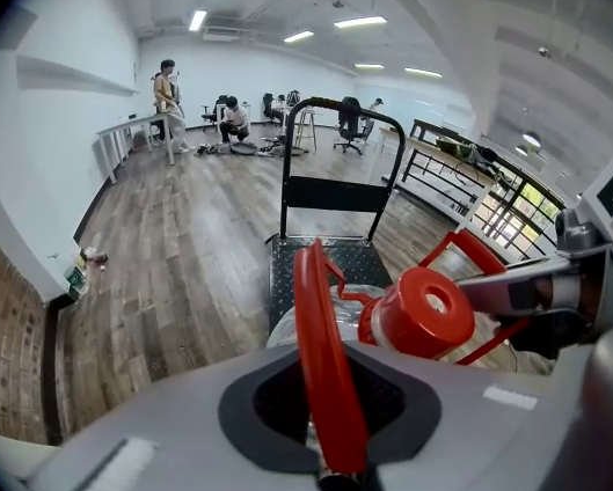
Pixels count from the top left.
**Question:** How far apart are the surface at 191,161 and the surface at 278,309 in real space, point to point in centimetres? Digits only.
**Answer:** 264.0

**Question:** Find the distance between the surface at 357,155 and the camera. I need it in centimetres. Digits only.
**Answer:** 347.1

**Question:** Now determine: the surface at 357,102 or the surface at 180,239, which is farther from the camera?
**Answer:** surface at 357,102

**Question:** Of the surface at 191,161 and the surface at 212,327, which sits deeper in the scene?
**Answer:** surface at 191,161

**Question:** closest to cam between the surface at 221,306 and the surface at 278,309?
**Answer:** surface at 278,309

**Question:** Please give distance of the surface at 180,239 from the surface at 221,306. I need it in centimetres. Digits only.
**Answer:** 63.1

